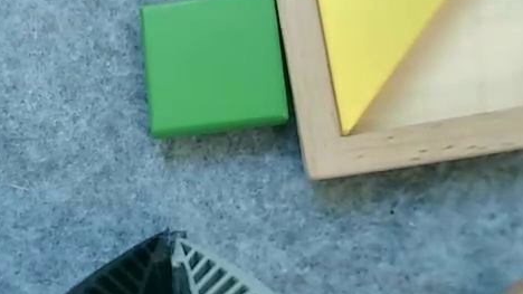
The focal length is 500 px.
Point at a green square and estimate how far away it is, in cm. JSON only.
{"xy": [215, 59], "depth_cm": 12.3}
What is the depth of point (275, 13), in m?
0.123
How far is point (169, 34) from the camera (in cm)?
12.5
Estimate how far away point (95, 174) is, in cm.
13.5
